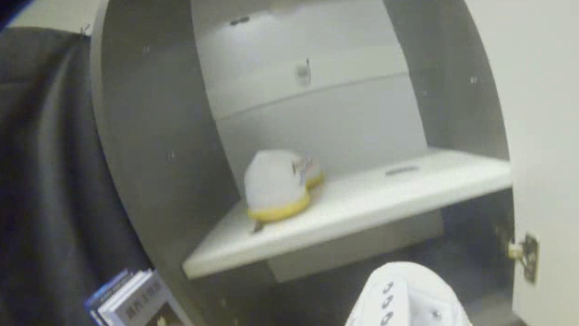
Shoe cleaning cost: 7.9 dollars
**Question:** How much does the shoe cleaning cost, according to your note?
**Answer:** The shoe cleaning costs 7.9 dollars.

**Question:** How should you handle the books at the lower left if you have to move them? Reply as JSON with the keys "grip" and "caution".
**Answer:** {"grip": "hold them firmly by the spine or closed covers", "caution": "keep them closed and avoid bending the pages"}

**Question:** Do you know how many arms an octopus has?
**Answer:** Eight arms

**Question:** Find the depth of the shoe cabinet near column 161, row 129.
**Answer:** roughly 330 millimetres

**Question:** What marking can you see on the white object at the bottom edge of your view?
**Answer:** It has a row of small dark holes, like eyelets, along it.

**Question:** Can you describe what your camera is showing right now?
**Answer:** I'm looking into an open cabinet with grey side panels and a white shelf, on which a white and yellow object that looks like a shoe is resting. A white door with a metal hinge is on the right, while dark fabric and some books are on the left. Another white object with small holes is close to the camera at the bottom.

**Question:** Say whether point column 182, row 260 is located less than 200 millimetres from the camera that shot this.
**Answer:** no

